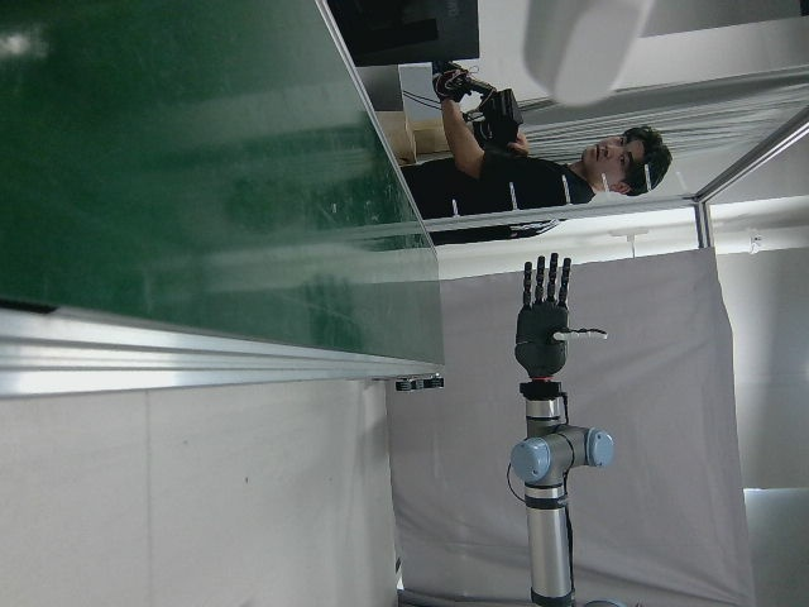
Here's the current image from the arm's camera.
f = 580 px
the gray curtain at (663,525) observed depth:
60 inches.
